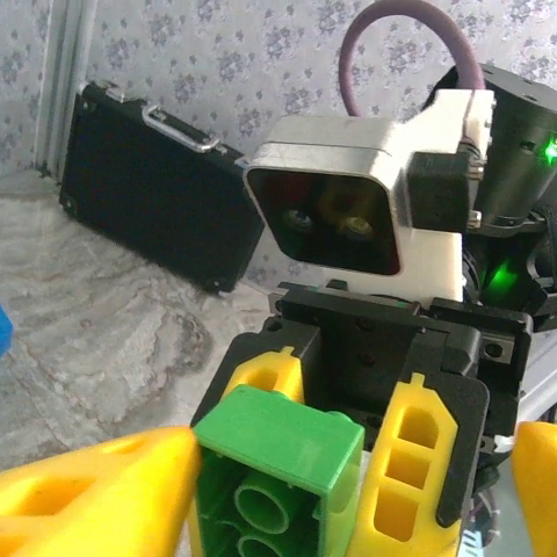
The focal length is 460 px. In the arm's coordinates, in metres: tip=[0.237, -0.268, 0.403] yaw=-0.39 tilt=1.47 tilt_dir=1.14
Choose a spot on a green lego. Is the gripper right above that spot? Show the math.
Green lego: at (275, 510)
Spot straight below the gripper: (348, 450)
Error right in the image: about -0.008 m
Error up in the image: about -0.002 m
Image right, in the arm's axes = (cos(yaw), sin(yaw)) = (cos(-0.39), sin(-0.39)) = (0.925, -0.380)
Image up, in the arm's axes = (-sin(yaw), cos(yaw)) = (0.380, 0.925)
Move = error right * image right + error up * image up = -0.008 * (0.925, -0.380) + (-0.002) * (0.380, 0.925) = (-0.008, 0.001) m
Target = tip + move = (0.237, -0.268) + (-0.008, 0.001) = (0.229, -0.267) m
Length of the move = sqrt((-0.008)^2 + 0.001^2) = 0.008 m
Lined up (within 0.02 m)? 0.008 < 0.02, so yes
